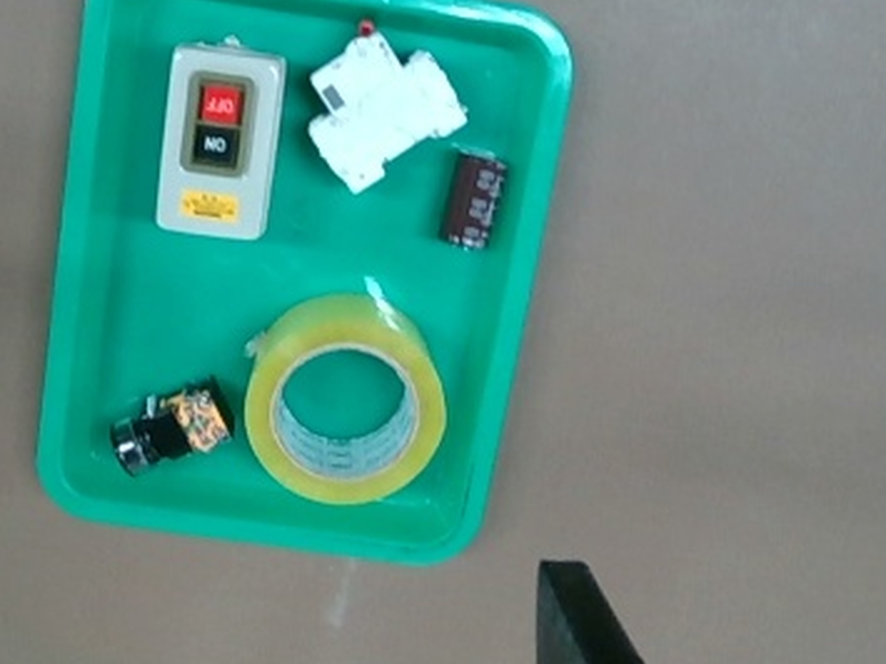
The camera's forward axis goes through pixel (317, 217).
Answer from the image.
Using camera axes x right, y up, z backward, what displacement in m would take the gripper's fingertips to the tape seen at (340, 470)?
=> 0.024, -0.083, -0.391
